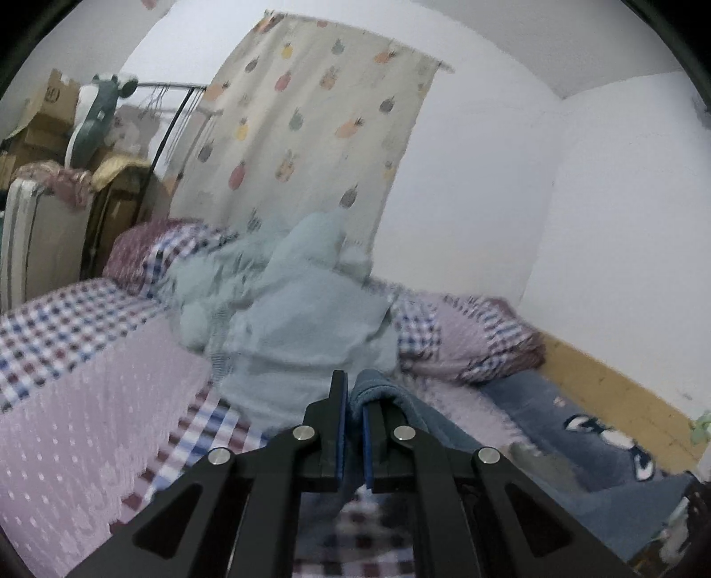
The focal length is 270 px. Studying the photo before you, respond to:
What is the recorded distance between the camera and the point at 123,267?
2.095ft

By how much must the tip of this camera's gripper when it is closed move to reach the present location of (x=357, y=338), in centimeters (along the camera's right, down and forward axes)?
(1.6, 2.7, 42.9)

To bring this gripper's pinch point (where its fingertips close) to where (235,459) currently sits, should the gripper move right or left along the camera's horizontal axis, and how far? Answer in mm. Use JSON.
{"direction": "left", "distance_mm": 33}

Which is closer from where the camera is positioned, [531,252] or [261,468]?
[261,468]

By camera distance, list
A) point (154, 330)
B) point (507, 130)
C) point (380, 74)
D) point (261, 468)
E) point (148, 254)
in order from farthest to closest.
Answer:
point (507, 130) → point (380, 74) → point (148, 254) → point (154, 330) → point (261, 468)

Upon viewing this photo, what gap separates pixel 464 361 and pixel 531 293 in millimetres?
877

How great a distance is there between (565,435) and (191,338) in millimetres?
1158

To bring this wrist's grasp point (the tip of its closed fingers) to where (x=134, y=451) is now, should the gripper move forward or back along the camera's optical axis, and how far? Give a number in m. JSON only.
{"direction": "forward", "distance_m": 0.109}

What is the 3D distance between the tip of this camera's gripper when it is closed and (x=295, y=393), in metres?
0.371

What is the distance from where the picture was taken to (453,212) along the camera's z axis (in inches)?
53.02

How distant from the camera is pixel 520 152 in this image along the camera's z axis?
1.296m

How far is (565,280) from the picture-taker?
3.875 ft

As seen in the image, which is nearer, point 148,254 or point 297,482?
point 297,482

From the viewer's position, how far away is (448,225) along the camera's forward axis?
4.460ft

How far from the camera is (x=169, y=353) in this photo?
0.508 meters

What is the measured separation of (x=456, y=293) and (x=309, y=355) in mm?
1161

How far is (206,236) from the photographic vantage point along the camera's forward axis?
0.879m

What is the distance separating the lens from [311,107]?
112.7 centimetres

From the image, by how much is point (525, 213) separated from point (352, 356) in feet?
5.149

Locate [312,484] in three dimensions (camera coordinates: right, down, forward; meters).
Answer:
(-0.010, 0.048, 0.064)

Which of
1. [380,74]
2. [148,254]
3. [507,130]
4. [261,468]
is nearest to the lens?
[261,468]

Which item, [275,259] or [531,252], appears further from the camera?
[531,252]

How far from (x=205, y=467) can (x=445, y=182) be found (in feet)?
5.063

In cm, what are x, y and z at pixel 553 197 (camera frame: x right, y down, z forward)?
(139.6, -76.4, 137.2)

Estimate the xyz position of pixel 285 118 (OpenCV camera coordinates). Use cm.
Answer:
(-32.7, -97.0, 112.7)

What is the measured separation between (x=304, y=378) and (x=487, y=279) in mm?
1349

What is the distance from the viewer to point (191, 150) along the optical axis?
1.089m
